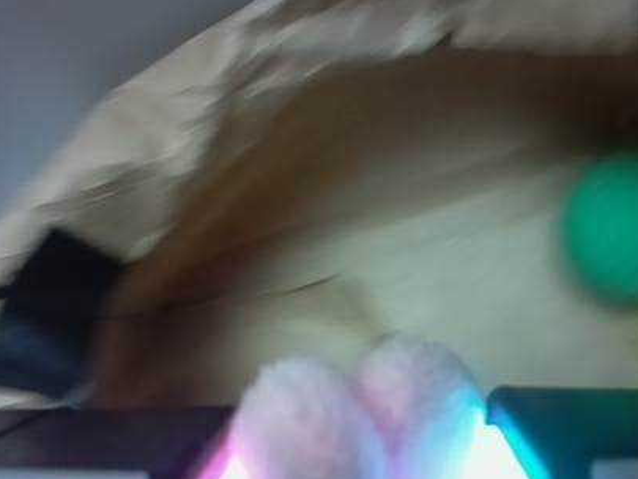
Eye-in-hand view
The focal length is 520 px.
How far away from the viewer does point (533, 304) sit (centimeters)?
16.1 centimeters.
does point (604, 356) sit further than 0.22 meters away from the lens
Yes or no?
no
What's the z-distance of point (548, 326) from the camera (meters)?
Depth: 0.158 meters.
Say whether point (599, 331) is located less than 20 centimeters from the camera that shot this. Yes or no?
yes
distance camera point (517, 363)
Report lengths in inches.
Roughly 6.3 inches.
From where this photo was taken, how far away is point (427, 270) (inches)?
About 7.0 inches.
